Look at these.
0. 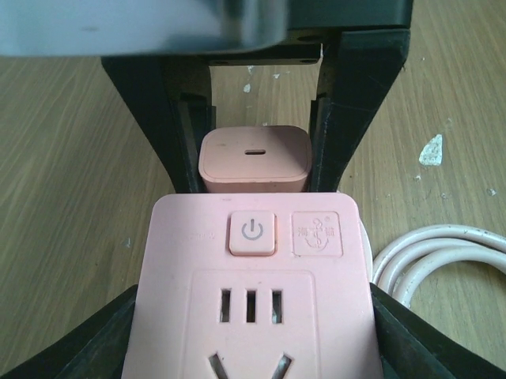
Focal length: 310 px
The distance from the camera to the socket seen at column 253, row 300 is 7.7 centimeters.
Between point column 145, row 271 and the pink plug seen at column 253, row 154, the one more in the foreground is point column 145, row 271.
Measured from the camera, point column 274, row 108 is 22.3 centimeters away.
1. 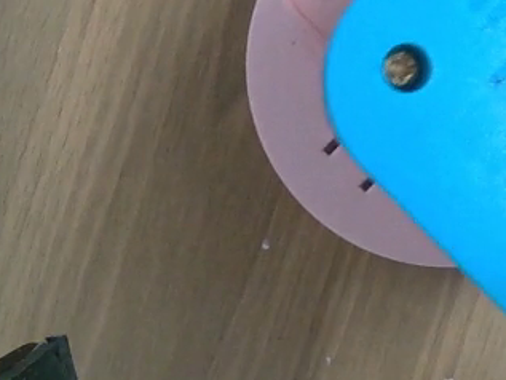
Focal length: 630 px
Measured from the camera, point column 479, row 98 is 7.4 centimeters away.
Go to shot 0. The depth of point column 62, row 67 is 25.9 centimeters.
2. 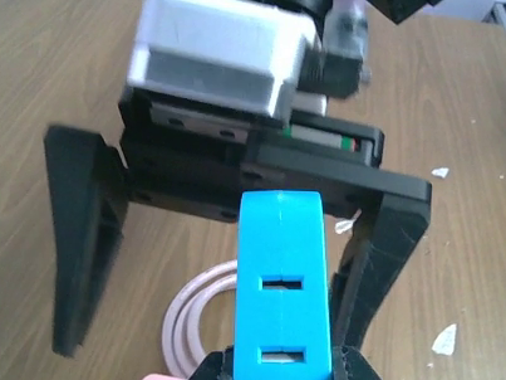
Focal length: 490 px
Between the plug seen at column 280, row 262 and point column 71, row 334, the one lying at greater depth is point column 71, row 334.
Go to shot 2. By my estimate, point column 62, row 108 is 48.7 centimeters from the camera.
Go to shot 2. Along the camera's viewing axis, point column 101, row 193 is 17.7 centimeters out.
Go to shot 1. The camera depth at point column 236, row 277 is 18.9 centimeters.
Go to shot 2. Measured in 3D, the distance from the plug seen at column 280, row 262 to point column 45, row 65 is 52.2 centimeters.
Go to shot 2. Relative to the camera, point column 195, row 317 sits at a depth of 33.1 centimeters.
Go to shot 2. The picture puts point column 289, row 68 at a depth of 11.9 centimeters.
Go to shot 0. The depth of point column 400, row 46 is 8.2 centimeters.
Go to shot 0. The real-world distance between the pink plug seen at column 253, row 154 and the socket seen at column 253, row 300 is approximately 5.7 centimeters.
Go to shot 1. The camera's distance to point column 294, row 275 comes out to 18.6 centimeters.
